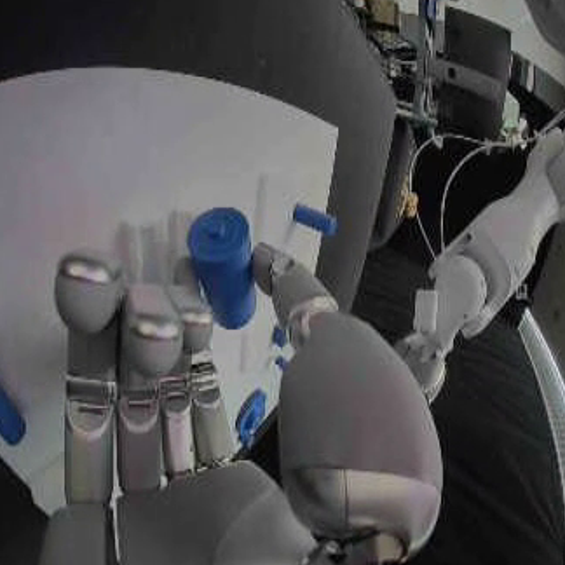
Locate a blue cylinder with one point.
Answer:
[220,265]

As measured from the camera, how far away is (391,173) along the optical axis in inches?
50.01

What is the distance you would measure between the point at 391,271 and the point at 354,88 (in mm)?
2385

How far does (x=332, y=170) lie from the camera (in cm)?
29.0

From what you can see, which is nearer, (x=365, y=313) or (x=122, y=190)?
(x=122, y=190)

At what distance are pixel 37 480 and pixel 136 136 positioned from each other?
18.2 centimetres

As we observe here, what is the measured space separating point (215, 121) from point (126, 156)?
0.192 ft

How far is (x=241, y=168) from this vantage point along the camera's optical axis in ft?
0.53

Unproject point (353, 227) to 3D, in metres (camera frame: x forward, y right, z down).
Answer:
(0.470, 0.144, -0.090)

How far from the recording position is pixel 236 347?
225mm

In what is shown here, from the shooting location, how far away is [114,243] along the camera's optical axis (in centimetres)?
9.8

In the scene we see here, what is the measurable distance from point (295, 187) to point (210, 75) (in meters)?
0.12

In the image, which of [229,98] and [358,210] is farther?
[358,210]

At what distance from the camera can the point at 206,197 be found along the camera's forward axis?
0.14 m

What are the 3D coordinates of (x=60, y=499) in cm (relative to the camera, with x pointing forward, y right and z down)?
(8.3, -15.6, 12.3)

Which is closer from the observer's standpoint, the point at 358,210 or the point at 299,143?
the point at 299,143

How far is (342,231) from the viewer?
1.357ft

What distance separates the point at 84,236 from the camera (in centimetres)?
8.4
